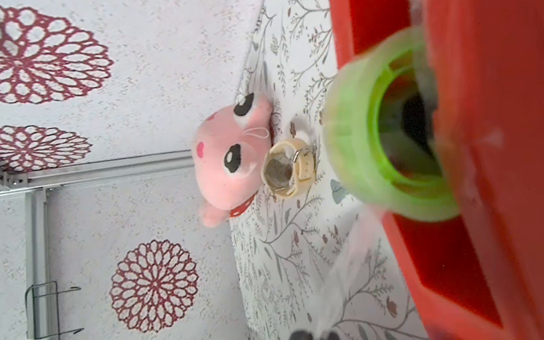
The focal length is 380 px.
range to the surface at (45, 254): 80.7 centimeters
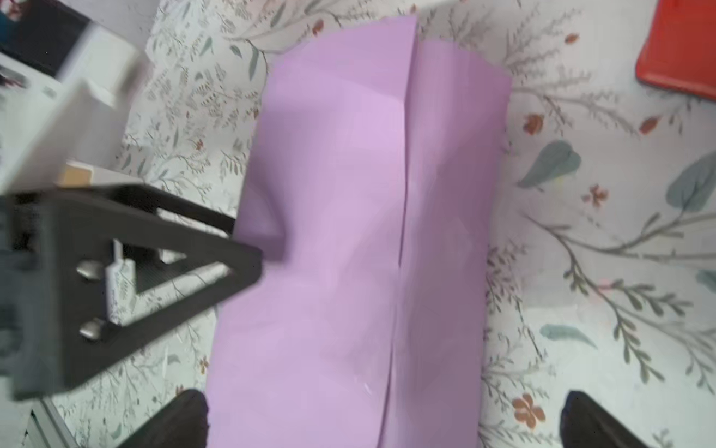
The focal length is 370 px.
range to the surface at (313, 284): 17.4 centimeters
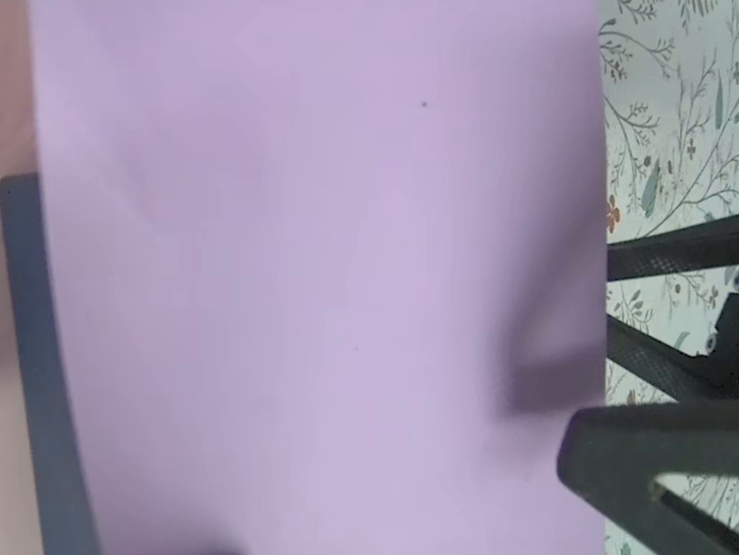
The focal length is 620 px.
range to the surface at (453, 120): 11.2 centimeters
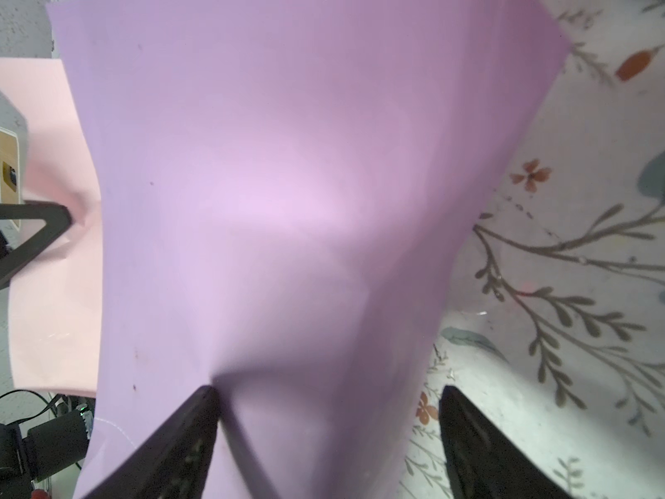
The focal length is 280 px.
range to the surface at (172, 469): 6.9 centimeters
